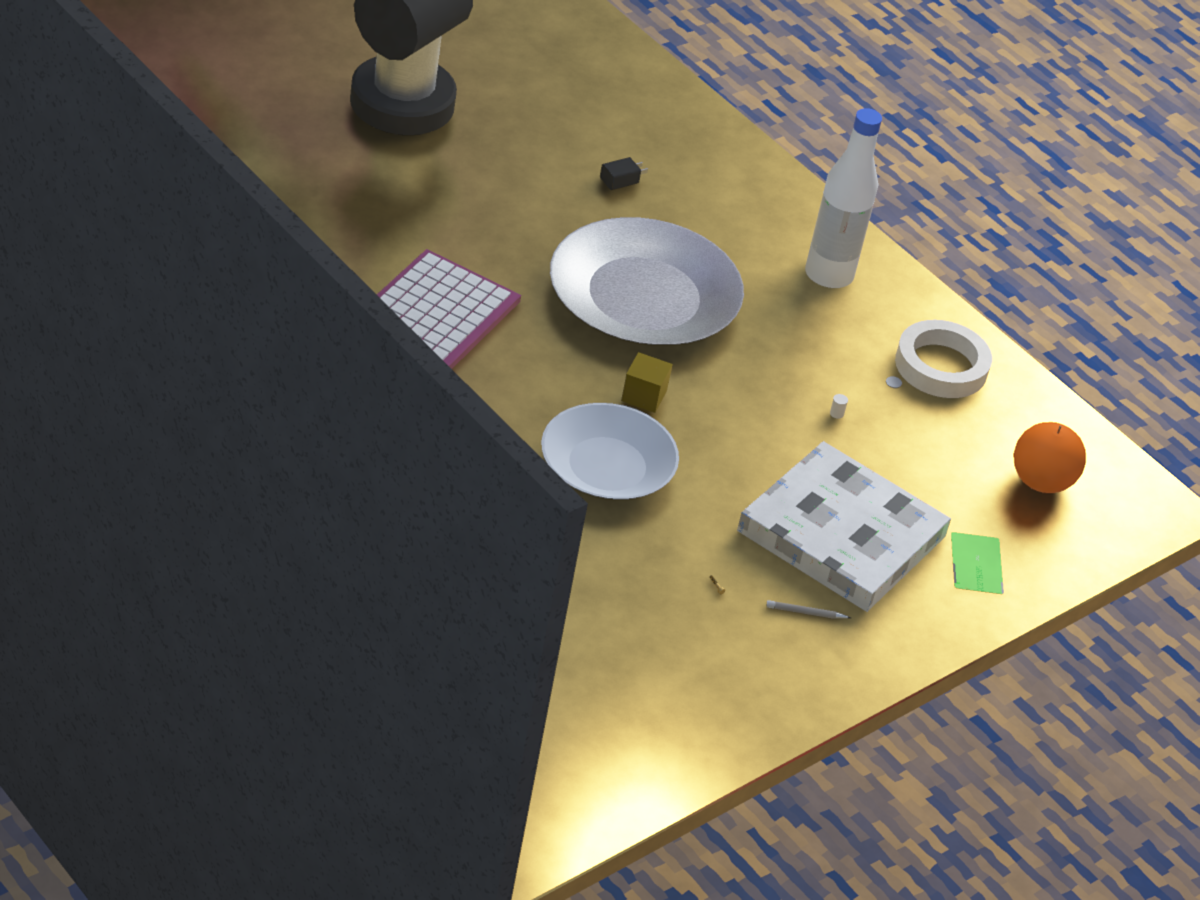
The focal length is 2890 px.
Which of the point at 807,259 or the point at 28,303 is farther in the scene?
the point at 807,259

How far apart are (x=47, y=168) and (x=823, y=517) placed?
35.14 inches

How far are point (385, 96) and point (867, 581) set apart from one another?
3.033ft

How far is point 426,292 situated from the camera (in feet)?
10.783

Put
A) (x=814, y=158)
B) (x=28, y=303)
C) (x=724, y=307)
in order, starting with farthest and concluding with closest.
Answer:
1. (x=814, y=158)
2. (x=724, y=307)
3. (x=28, y=303)

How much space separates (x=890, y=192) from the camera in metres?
4.732

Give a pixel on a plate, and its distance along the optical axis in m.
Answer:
(647, 280), 3.376 m

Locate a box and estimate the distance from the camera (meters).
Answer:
(844, 525), 3.083 meters

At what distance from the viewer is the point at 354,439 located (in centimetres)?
252.7

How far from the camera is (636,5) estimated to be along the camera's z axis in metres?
5.023

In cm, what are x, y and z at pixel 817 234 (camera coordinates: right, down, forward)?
(25.5, -25.3, 339.0)

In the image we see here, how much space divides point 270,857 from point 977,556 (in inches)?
32.27

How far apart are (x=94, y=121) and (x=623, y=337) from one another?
2.510 ft

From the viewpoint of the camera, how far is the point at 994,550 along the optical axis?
123.17 inches

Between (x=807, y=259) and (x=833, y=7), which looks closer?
(x=807, y=259)

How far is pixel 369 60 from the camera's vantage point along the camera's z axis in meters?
3.563

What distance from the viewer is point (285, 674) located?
280.9 cm

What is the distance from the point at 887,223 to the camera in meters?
4.670

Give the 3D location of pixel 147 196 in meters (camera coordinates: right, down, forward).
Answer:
(-0.420, -0.236, 2.682)
